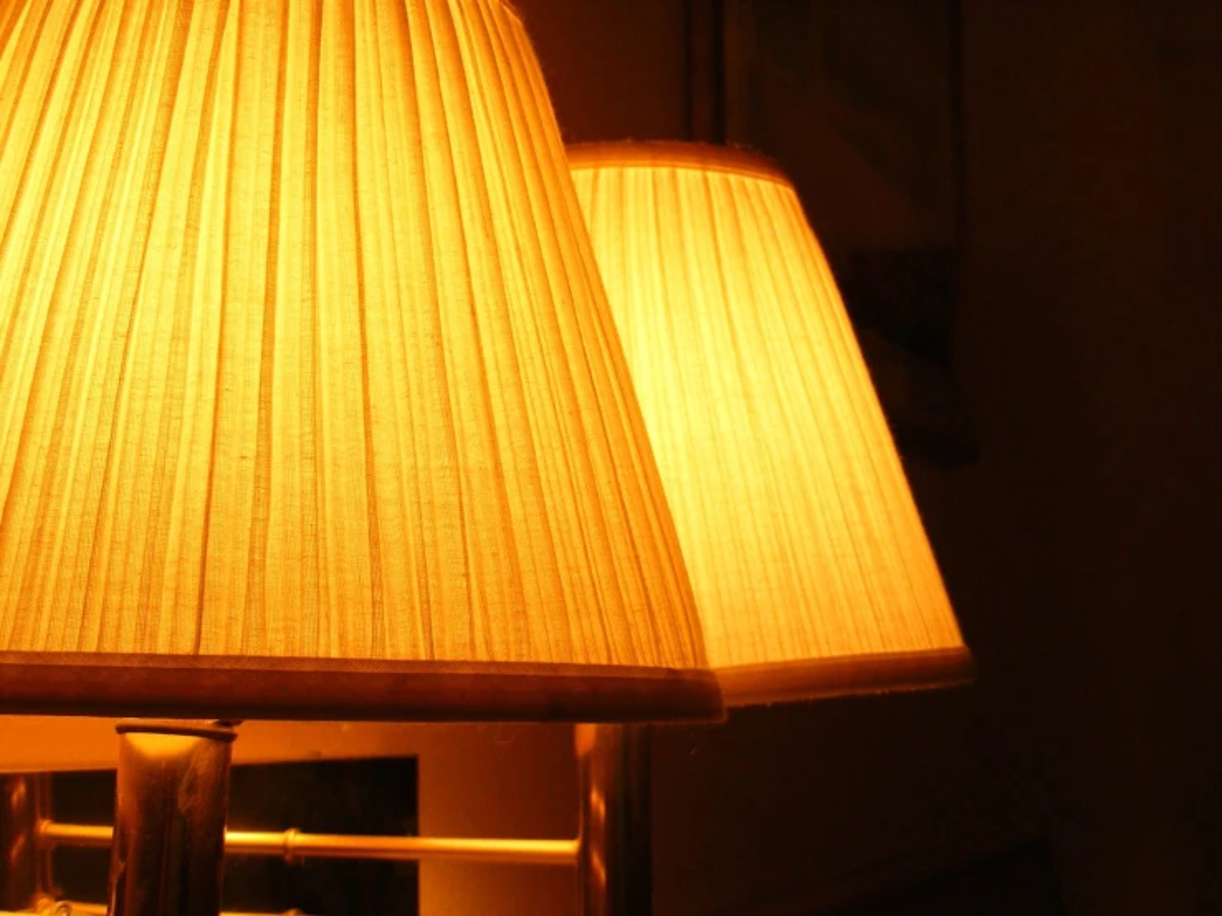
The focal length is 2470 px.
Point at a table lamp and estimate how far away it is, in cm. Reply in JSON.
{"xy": [761, 434], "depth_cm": 82.8}
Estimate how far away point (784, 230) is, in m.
0.877
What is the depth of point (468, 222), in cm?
60.6
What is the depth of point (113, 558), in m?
0.550
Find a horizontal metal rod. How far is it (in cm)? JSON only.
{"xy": [346, 845], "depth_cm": 87.9}
